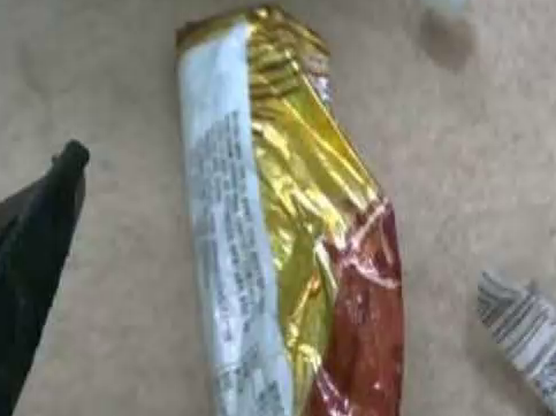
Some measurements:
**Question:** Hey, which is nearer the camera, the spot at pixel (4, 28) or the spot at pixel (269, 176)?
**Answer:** the spot at pixel (269, 176)

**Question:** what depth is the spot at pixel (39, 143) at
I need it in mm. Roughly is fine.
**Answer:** I'd say 212mm.

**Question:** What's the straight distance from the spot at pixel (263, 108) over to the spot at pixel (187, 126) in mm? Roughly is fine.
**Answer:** Straight line: 31mm.

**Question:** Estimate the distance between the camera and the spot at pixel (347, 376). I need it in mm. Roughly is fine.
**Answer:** Maybe 174mm.

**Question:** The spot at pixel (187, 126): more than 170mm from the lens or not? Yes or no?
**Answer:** Yes

